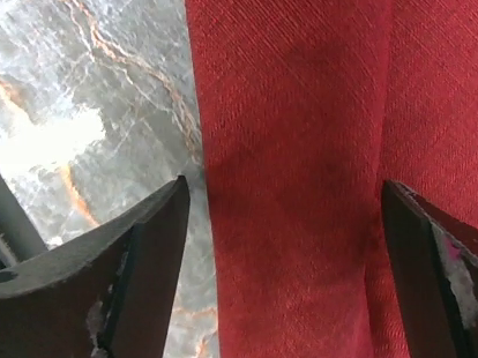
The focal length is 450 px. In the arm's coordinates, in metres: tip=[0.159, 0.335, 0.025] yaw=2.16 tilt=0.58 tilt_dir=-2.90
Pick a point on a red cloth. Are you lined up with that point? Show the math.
Red cloth: pixel (432, 20)
Spot straight below the gripper: (284, 191)
Error right in the image: about 0.054 m
Error up in the image: about 0.053 m
Image right, in the arm's axes = (cos(yaw), sin(yaw)) = (cos(2.16), sin(2.16)) = (-0.556, 0.831)
Image up, in the arm's axes = (-sin(yaw), cos(yaw)) = (-0.831, -0.556)
Move = error right * image right + error up * image up = 0.054 * (-0.556, 0.831) + 0.053 * (-0.831, -0.556) = (-0.074, 0.015) m
Target = tip + move = (0.159, 0.335) + (-0.074, 0.015) = (0.085, 0.350) m
Length of the move = sqrt((-0.074)^2 + 0.015^2) = 0.076 m
Lined up (within 0.02 m)? 0.076 >= 0.02, so no
